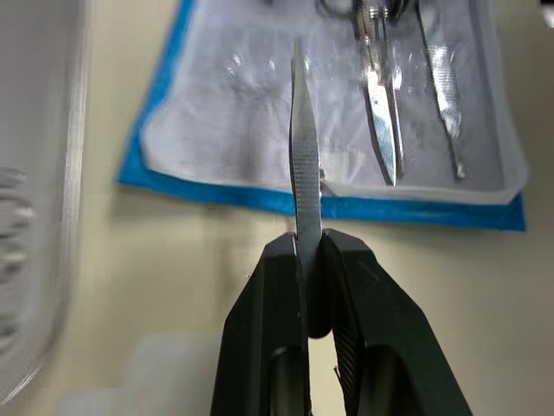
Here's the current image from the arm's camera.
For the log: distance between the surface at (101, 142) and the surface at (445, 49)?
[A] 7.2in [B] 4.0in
A
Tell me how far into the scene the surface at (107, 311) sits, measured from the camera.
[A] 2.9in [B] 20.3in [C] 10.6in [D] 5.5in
D
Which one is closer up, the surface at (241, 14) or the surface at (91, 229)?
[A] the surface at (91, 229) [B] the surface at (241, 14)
A
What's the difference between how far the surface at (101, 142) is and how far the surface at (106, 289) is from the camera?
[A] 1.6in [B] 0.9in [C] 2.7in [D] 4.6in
B
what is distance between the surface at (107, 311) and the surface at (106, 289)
0.4in
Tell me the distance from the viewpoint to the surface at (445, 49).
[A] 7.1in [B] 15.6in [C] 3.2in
A
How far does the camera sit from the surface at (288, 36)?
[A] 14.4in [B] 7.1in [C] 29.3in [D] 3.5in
B
